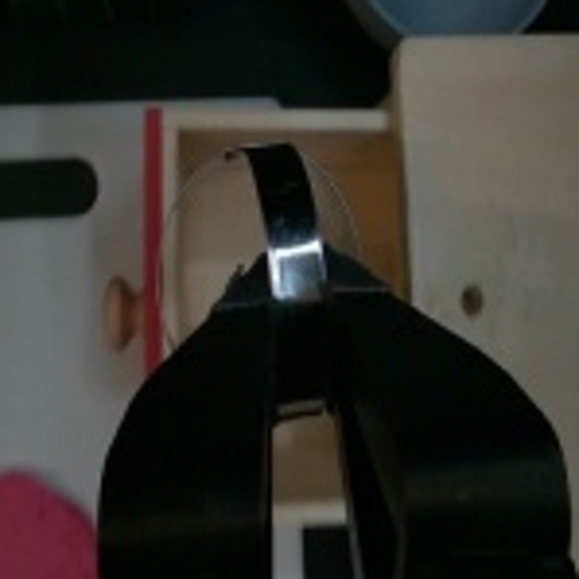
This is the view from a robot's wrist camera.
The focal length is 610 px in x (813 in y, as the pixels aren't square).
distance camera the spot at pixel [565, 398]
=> 23.6 centimetres
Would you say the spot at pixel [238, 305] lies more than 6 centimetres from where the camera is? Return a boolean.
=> true
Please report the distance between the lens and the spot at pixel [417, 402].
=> 8.3 centimetres
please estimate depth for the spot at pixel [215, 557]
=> 7.3 centimetres
